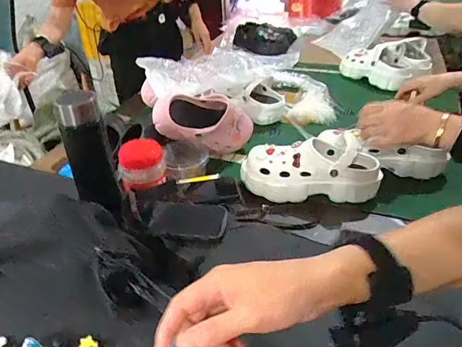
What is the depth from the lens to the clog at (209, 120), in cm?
92.8
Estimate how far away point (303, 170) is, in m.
0.75
